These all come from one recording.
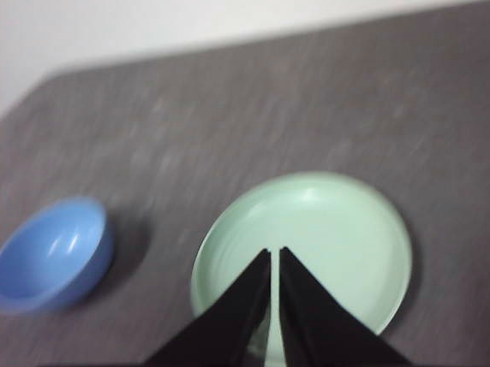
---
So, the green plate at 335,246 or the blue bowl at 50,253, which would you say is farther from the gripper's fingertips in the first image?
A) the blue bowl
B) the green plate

A

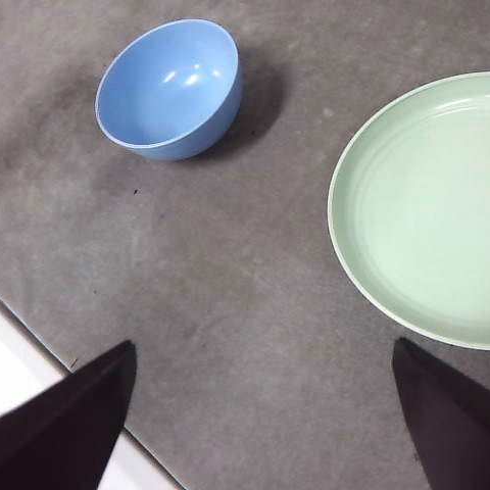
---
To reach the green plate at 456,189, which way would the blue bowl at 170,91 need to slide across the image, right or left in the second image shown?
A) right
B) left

A

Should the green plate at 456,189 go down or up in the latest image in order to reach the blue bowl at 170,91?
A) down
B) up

B

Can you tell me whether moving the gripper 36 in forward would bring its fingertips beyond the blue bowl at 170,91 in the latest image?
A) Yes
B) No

A

